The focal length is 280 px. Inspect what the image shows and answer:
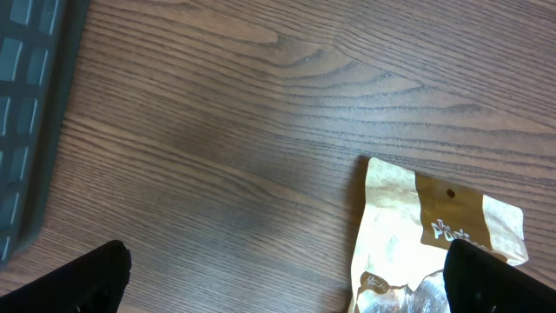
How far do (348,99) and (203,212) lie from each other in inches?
6.53

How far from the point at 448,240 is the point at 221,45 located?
24.8 centimetres

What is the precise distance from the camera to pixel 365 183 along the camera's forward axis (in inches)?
9.84

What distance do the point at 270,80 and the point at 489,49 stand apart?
0.191 meters

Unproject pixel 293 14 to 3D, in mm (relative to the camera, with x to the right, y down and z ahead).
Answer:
(12, -122, 239)

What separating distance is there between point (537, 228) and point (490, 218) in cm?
6.3

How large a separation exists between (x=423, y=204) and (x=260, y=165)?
5.66 inches

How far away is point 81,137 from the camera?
253 millimetres

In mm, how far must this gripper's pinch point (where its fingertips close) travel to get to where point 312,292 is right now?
200

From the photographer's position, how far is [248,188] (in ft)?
0.843

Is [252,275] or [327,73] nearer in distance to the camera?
[327,73]

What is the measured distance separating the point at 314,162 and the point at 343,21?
12.3 centimetres

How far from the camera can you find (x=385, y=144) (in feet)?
0.824

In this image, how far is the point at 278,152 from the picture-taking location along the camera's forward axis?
25.3 centimetres

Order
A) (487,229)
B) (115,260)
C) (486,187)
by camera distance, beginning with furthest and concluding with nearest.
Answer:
(486,187) > (487,229) > (115,260)

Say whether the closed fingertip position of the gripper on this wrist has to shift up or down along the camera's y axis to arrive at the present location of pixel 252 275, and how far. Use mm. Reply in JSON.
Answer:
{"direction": "down", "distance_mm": 78}

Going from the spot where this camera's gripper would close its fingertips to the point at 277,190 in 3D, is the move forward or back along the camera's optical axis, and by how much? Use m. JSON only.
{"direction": "forward", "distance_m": 0.162}

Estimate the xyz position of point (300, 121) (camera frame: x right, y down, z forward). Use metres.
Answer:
(0.018, -0.032, 0.250)

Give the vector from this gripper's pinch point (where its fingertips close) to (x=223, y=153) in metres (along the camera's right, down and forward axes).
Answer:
(-0.049, -0.037, 0.158)

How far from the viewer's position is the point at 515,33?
23.9cm

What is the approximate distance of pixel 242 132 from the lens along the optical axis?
0.251 meters

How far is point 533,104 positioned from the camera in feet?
0.806

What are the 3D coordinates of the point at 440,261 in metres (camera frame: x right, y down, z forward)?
(0.050, 0.032, 0.086)

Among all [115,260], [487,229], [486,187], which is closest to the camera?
[115,260]

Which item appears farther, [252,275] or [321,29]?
[252,275]

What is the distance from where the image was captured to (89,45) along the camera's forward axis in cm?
24.4

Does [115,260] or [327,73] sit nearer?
[115,260]
